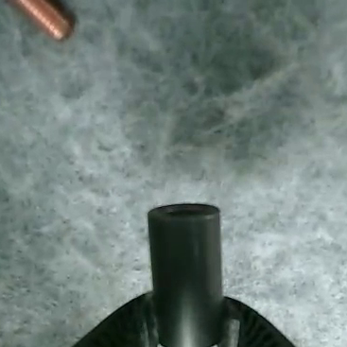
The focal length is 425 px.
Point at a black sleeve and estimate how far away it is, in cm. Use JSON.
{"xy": [186, 272], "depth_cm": 10.9}
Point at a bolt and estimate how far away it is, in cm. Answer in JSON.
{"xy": [45, 16], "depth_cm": 13.1}
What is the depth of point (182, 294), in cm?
11.1
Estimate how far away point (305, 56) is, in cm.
14.4
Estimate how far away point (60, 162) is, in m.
0.151
